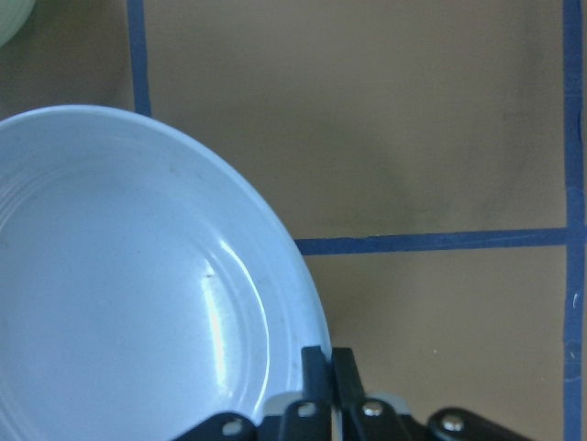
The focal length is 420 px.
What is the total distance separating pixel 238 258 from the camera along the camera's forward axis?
0.210m

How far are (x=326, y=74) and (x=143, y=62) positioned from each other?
10.8 cm

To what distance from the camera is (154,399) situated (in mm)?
220

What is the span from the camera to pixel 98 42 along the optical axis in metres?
0.249

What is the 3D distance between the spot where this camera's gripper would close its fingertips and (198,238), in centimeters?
9.6

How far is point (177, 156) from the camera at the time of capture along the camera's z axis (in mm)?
191

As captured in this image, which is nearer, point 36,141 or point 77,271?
point 36,141

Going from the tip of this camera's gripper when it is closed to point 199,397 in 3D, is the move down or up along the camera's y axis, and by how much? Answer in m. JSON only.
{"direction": "down", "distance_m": 0.033}

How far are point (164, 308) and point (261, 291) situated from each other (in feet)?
0.174

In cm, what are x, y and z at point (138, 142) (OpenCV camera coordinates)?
(-7.1, -3.3, 18.6)

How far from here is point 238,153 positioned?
248 millimetres

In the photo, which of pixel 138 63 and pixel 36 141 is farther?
pixel 138 63

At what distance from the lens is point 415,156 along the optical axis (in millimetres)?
240

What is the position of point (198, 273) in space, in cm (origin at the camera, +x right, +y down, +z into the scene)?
(-5.1, 2.8, 21.7)

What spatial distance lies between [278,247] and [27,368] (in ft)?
0.475

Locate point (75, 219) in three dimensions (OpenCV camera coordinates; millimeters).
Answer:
(-109, 1, 207)

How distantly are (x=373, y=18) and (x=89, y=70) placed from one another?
168 mm

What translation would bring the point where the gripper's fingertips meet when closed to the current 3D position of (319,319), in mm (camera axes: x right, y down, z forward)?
(-2, -19, 14)

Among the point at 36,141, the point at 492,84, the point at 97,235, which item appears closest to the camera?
the point at 36,141

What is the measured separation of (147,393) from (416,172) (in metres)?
0.188

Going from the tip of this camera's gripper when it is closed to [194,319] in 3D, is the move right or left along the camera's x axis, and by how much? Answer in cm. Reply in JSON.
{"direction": "left", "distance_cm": 6.4}

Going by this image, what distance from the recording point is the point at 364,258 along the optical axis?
0.814ft

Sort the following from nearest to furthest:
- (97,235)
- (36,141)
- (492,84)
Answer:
(36,141)
(97,235)
(492,84)

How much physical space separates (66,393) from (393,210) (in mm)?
200

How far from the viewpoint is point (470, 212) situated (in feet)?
0.787

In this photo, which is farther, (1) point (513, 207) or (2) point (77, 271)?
(1) point (513, 207)

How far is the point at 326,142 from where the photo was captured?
0.800 feet
